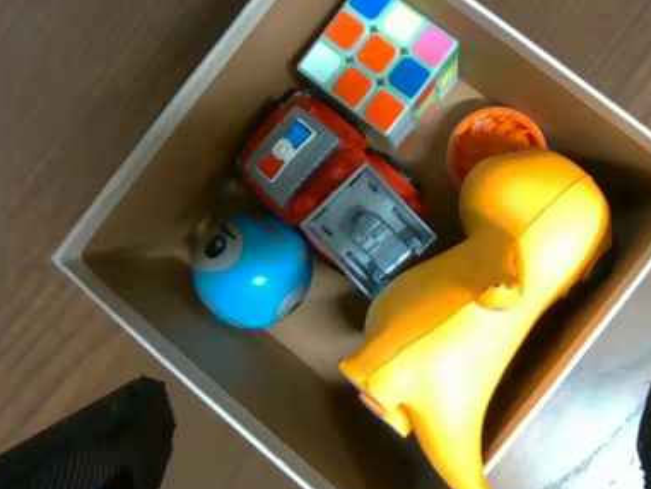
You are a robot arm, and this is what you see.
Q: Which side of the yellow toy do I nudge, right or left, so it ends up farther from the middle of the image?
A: Left
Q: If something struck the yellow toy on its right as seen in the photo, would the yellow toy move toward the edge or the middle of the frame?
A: The middle
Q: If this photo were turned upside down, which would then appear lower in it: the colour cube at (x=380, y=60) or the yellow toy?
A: The colour cube
